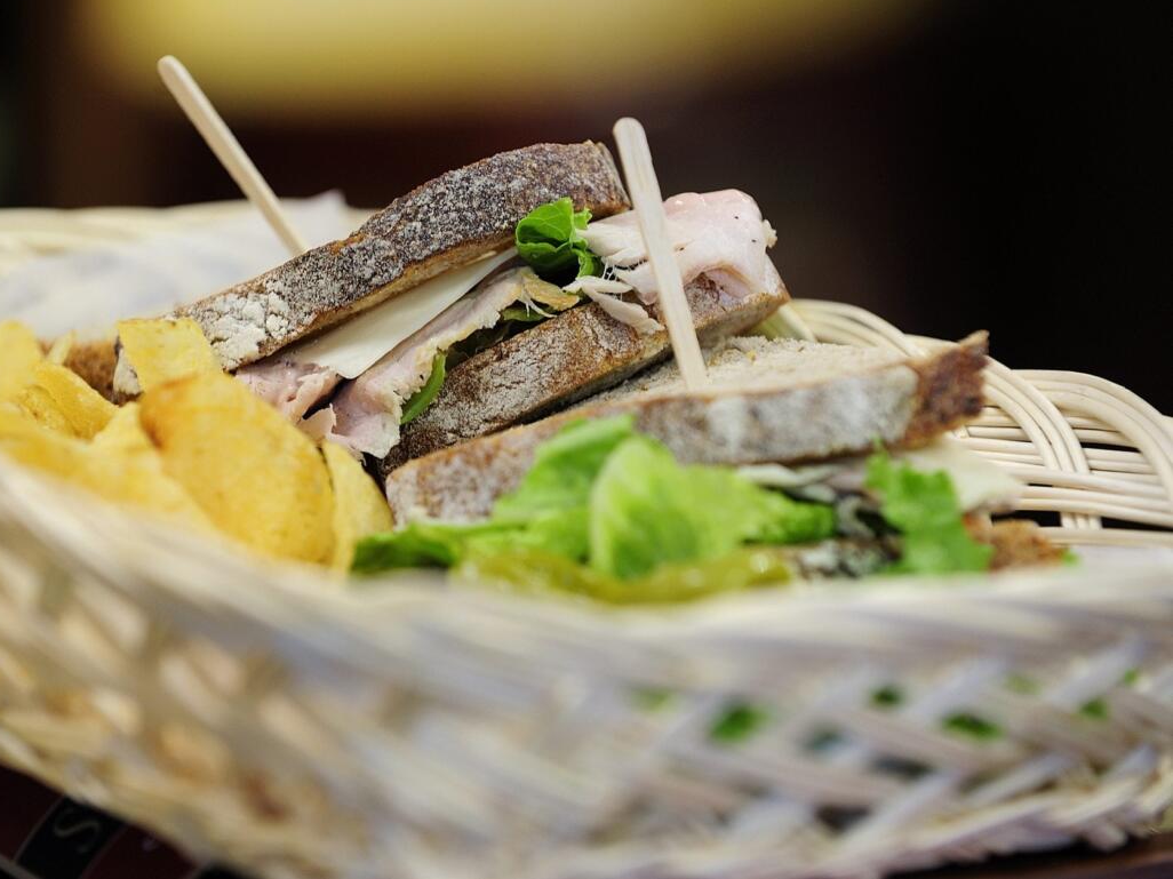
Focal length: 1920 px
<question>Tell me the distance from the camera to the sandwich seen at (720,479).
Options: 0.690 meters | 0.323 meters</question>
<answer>0.323 meters</answer>
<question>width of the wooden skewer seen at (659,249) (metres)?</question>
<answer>0.004 meters.</answer>
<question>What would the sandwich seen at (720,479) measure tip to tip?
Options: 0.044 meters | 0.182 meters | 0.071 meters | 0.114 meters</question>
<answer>0.114 meters</answer>
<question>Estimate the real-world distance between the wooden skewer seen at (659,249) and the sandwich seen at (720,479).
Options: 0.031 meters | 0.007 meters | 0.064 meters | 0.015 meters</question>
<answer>0.064 meters</answer>
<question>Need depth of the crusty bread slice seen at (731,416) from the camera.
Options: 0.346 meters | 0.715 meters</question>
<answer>0.346 meters</answer>
